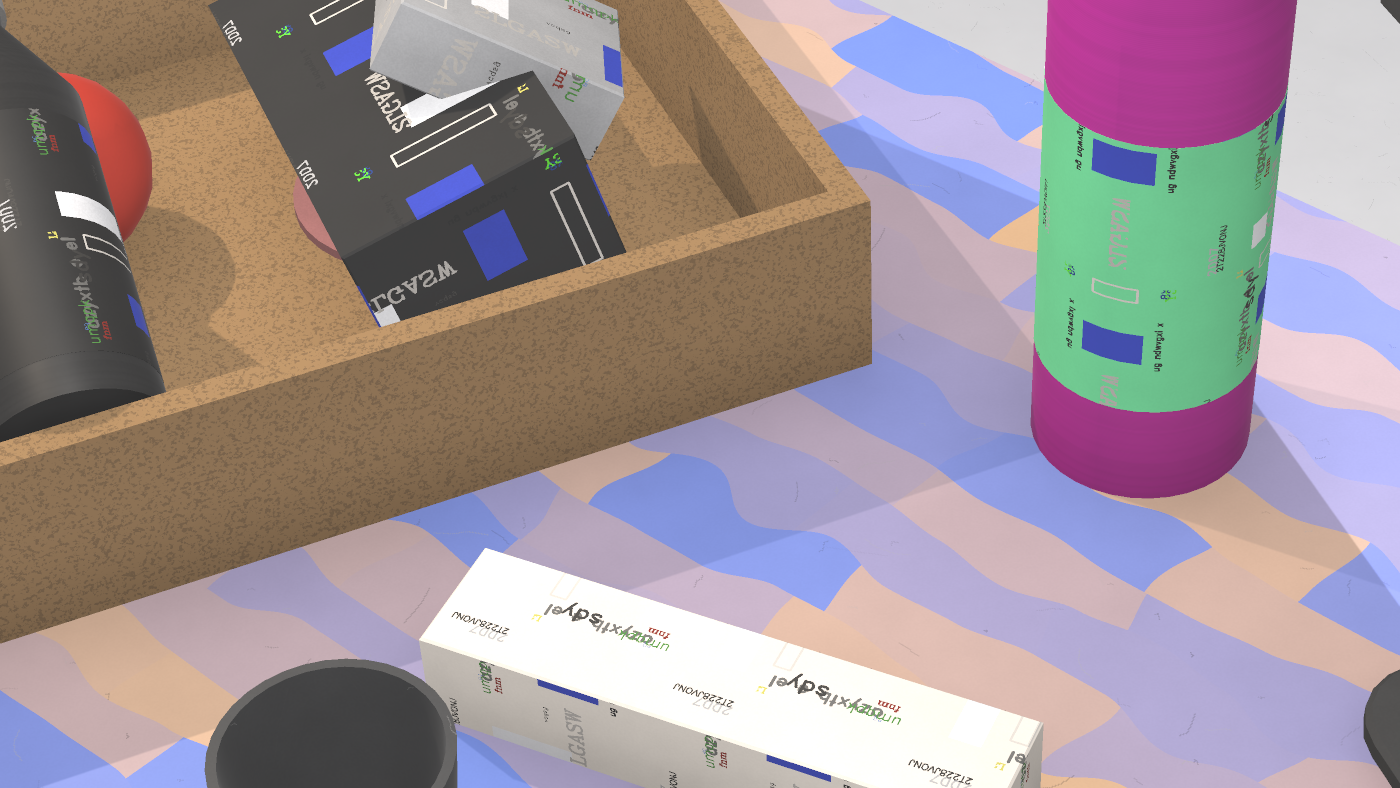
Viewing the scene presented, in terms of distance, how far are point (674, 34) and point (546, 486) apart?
206 millimetres

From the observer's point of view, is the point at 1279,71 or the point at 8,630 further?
the point at 8,630

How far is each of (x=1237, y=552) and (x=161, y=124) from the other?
471 mm

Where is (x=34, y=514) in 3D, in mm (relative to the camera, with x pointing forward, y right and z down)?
(942, -214, 39)

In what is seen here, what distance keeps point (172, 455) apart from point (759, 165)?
250 mm

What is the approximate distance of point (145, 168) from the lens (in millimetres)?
1087

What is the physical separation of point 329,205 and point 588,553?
156 millimetres

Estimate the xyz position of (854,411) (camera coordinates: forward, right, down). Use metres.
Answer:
(1.035, 0.055, 0.006)

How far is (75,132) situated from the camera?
3.298 ft

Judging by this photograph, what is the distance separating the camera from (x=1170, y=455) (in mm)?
983

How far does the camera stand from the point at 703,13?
1.089 m

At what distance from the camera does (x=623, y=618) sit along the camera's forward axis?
36.03 inches

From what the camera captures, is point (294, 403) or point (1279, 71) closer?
point (1279, 71)

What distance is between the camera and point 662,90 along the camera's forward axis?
3.806ft

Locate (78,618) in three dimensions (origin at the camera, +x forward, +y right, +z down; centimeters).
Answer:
(97.7, -20.7, 7.5)

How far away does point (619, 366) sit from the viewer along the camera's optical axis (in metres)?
1.004

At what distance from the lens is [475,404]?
0.989 m

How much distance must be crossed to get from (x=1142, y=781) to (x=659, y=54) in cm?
38.3

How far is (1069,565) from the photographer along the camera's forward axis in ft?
3.197

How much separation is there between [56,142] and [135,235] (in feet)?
0.431
